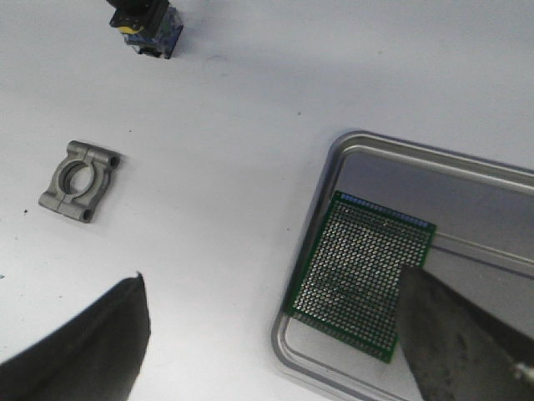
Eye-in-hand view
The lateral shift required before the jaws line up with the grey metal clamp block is 14.4 cm to the left.
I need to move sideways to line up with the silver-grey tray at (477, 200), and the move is 11.8 cm to the right.
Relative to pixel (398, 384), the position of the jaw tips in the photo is higher.
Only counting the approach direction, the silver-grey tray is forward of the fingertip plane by 12.2 cm.
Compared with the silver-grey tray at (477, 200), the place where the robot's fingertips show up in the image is lower.
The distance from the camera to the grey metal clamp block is 28.4 cm.
